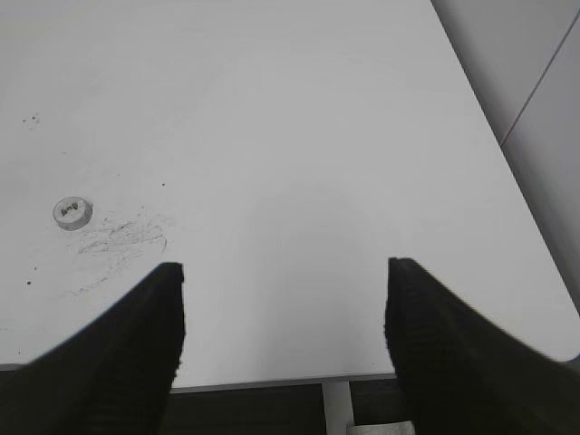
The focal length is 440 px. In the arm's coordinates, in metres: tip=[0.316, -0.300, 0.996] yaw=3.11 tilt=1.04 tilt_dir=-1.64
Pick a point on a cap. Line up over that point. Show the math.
Cap: pixel (72, 212)
Going straight down, the gripper lands at: (260, 430)
Error right in the image ≈ -0.171 m
Error up in the image ≈ 0.175 m
Image right, in the arm's axes = (cos(yaw), sin(yaw)) = (cos(3.11), sin(3.11)) = (-1.000, 0.032)
Image up, in the arm's axes = (-sin(yaw), cos(yaw)) = (-0.032, -1.000)
Move = error right * image right + error up * image up = -0.171 * (-1.000, 0.032) + 0.175 * (-0.032, -1.000) = (0.165, -0.180) m
Target = tip + move = (0.316, -0.300) + (0.165, -0.180) = (0.481, -0.480) m
Length of the move = sqrt(0.165^2 + (-0.180)^2) = 0.244 m
Lined up before moving (within 0.02 m)? 0.244 >= 0.02, so no
